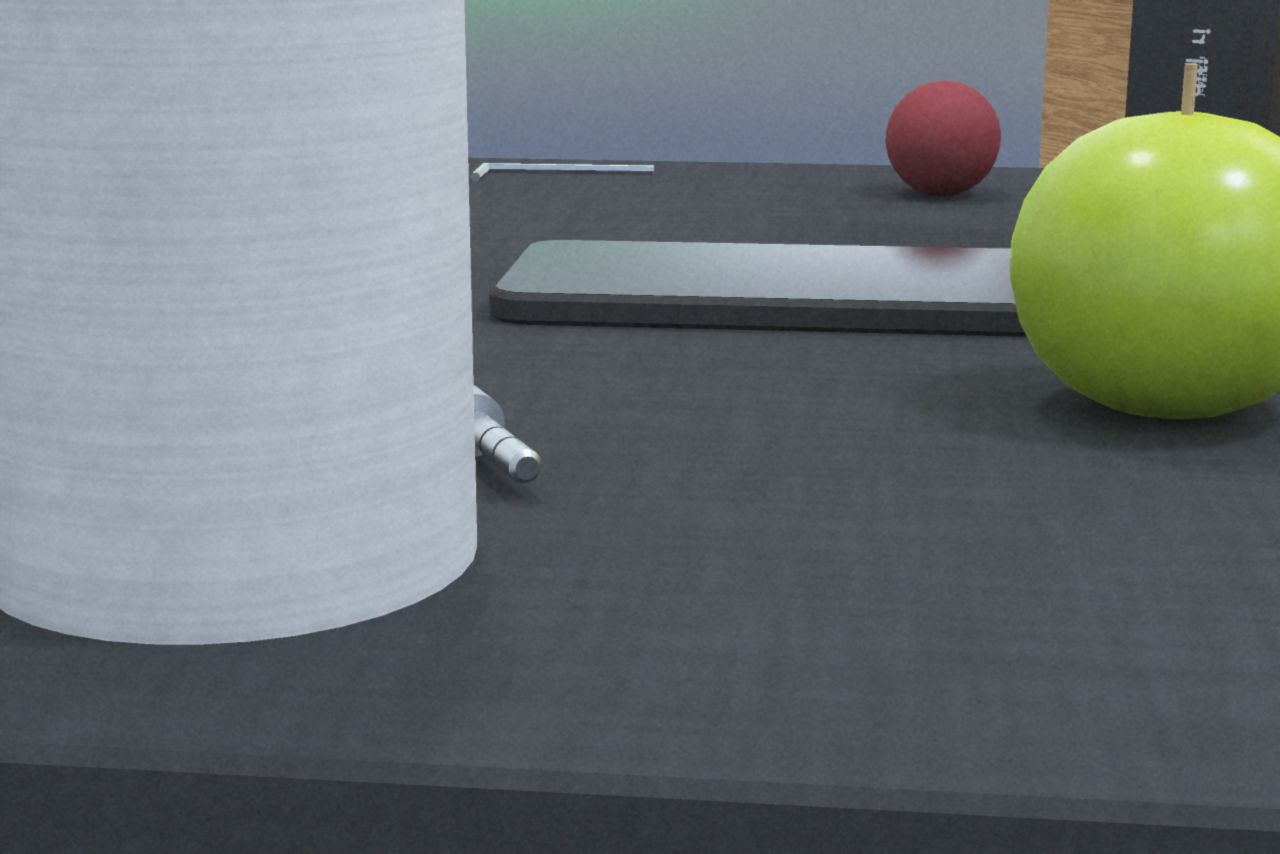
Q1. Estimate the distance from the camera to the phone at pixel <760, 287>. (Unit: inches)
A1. 19.4 inches

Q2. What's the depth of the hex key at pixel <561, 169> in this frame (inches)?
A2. 28.7 inches

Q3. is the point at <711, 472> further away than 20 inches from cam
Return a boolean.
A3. False

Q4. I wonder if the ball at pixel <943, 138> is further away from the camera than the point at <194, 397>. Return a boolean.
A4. True

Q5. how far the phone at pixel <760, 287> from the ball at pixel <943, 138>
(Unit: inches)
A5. 7.5 inches

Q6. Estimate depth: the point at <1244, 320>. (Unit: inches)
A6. 14.7 inches

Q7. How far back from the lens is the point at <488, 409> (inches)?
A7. 14.9 inches

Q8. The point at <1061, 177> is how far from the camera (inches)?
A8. 15.4 inches

